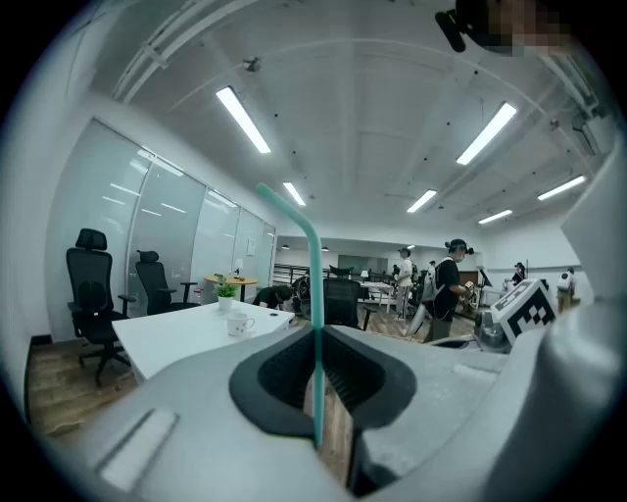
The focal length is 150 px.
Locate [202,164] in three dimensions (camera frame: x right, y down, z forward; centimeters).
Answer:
(-196.0, -153.1, 198.3)

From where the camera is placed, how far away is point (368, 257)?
5210 mm

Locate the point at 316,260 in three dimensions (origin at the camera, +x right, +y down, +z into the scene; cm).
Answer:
(0.1, 0.6, 10.3)

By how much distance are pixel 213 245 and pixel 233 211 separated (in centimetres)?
93.6

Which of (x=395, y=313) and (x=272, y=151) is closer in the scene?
(x=272, y=151)

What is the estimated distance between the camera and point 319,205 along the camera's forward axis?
5.054 meters

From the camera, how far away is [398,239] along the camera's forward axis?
14.515 feet

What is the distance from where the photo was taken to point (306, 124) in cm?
226.4

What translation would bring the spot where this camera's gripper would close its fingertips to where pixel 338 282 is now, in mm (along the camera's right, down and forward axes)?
(300, 351, 1779)

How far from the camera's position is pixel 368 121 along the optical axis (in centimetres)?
202.0

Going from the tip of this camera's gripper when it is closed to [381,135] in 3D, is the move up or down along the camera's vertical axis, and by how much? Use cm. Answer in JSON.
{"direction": "up", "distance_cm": 229.6}

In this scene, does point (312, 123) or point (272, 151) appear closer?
point (312, 123)

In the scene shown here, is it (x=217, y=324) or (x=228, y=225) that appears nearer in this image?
(x=217, y=324)

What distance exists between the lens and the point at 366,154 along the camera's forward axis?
2.838 metres

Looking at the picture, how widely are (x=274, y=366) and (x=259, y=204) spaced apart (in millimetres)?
4417

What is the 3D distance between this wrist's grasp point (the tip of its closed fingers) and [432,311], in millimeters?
1659

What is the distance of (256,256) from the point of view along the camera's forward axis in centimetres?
406.7

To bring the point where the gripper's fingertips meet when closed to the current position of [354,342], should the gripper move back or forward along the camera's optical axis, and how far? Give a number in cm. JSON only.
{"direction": "back", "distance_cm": 2.9}

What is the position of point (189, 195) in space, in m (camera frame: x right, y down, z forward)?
(-2.038, -0.919, 1.896)

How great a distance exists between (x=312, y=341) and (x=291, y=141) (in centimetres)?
359.8

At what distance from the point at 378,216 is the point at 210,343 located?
5121mm

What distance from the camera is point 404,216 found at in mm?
4452

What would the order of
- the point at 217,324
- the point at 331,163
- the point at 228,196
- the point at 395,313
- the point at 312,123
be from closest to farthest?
the point at 217,324, the point at 312,123, the point at 228,196, the point at 331,163, the point at 395,313

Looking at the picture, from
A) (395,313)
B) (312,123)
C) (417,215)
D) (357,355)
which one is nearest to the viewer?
(357,355)

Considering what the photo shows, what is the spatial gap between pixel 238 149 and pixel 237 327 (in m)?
3.529

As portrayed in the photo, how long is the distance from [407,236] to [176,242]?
5762mm

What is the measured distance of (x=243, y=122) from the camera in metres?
1.420
